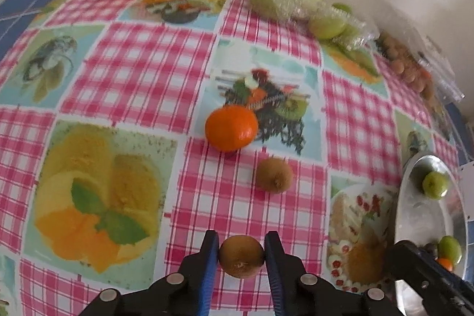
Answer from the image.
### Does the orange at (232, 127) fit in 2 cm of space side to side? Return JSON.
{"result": false}

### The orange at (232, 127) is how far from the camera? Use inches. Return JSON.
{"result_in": 5.7}

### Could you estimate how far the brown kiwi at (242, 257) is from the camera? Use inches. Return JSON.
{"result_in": 4.4}

